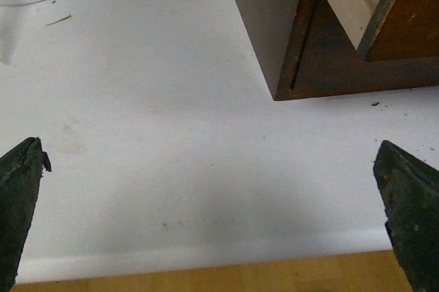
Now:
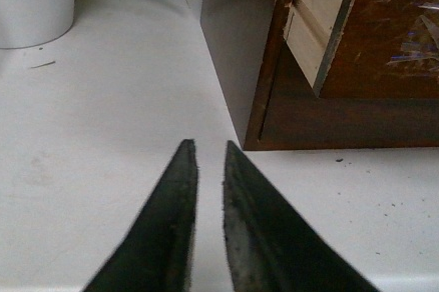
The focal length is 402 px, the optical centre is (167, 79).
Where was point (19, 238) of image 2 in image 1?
[62, 209]
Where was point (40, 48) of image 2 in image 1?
[53, 1]
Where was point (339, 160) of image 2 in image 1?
[375, 104]
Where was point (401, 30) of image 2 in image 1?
out of view
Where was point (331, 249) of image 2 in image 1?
on the gripper
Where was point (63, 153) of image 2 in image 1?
[92, 117]
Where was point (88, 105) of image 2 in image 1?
[111, 61]
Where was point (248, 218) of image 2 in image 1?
on the gripper
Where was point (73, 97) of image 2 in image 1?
[94, 54]
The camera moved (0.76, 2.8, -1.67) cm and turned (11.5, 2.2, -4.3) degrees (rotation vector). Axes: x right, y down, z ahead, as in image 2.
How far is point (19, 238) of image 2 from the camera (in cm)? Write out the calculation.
Same point in image 1: (62, 209)
Lens distortion: small
Without the rotation = (62, 209) rotated by (-11.5, -2.2, 4.3) degrees = (21, 298)
Shift in y = 298 - 238 = 60 px
Pixels from centre = 298 - 79 = 219 px
Depth = (focal length * move down - pixels from centre * move ahead) / shift = (402 * 2.8 - 219 * (-1.67)) / 60 = (1125.6 - (-365.73)) / 60 = 1491.33 / 60 = 24.9 cm
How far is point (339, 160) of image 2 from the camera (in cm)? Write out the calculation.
Same point in image 1: (375, 104)
Lens distortion: small
Without the rotation = (375, 104) rotated by (-11.5, -2.2, 4.3) degrees = (357, 201)
Shift in y = 201 - 160 = 41 px
Pixels from centre = 201 - 79 = 122 px
Depth = (focal length * move down - pixels from centre * move ahead) / shift = (402 * 2.8 - 122 * (-1.67)) / 41 = (1125.6 - (-203.74)) / 41 = 1329.34 / 41 = 32.4 cm
